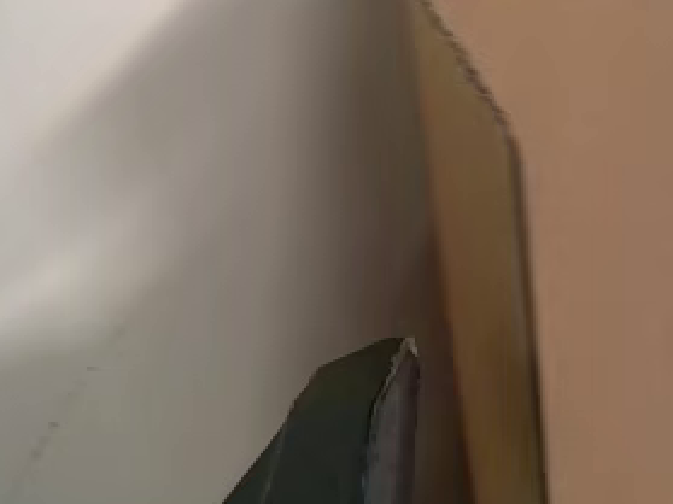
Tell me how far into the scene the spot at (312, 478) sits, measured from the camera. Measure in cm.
approx. 7.1 centimetres
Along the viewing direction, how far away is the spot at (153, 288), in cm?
approx. 12.4 centimetres
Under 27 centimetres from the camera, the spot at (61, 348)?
yes
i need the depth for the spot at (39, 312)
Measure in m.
approx. 0.113 metres
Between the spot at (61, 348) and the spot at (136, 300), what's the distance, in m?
approx. 0.012 metres
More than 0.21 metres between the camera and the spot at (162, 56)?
no
